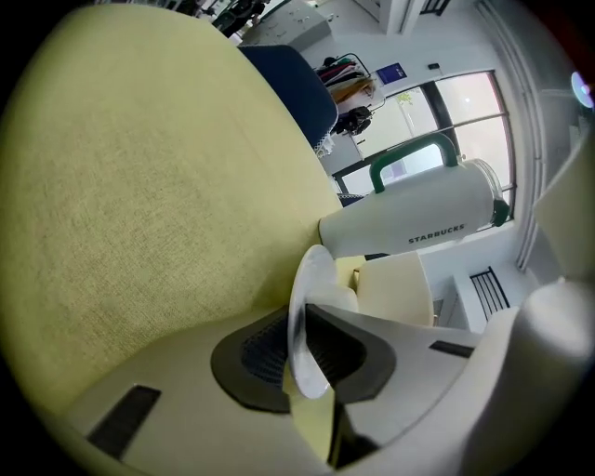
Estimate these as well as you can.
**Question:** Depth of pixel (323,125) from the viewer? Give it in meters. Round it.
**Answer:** 0.29 meters.

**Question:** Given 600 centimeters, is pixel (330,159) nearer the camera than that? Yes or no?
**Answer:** Yes.

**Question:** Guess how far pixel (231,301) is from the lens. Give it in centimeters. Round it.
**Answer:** 9 centimeters.

